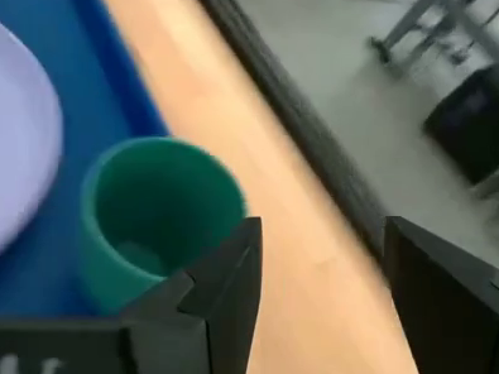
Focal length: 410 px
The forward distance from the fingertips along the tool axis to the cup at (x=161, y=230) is 126 mm.
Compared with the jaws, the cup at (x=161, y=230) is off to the left.
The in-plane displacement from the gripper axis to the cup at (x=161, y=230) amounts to 86 mm to the left and 73 mm down.
